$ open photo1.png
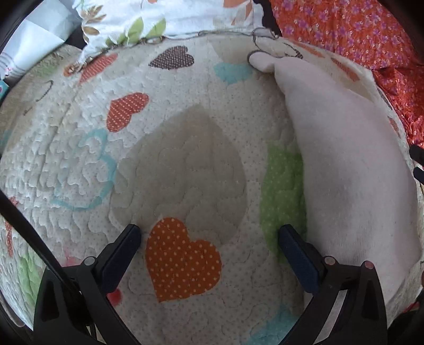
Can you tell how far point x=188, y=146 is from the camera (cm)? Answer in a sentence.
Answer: The camera is 13.6 cm from point x=188, y=146.
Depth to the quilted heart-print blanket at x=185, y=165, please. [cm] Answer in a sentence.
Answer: That's 12.9 cm.
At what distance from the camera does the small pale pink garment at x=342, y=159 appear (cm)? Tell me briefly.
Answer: Maybe 7.3 cm.
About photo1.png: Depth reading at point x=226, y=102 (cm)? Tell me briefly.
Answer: Roughly 15.5 cm.
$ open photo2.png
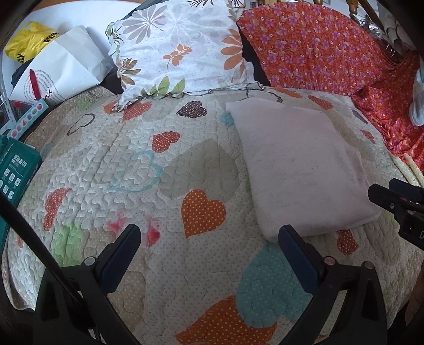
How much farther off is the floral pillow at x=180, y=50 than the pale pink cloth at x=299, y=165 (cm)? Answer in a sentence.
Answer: Depth difference is 17.9 cm.
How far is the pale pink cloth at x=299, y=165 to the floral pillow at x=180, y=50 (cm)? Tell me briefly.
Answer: Best guess: 42.6 cm.
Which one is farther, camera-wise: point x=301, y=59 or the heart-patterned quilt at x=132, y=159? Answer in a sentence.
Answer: My answer is point x=301, y=59.
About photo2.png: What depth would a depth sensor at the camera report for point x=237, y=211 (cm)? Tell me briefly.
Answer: About 18.5 cm.
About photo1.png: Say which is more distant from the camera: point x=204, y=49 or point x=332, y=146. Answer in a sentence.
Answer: Point x=204, y=49 is deeper.
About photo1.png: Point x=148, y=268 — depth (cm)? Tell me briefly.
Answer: Close to 9.6 cm.
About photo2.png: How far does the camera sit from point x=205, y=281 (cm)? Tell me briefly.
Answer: Maybe 13.5 cm.
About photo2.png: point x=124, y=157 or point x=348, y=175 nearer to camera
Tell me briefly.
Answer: Point x=348, y=175, it seems.
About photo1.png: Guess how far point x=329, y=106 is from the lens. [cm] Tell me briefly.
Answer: Estimated at 8.8 cm.
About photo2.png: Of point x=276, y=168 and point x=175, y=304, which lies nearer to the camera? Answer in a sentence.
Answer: Pretty sure it's point x=175, y=304.
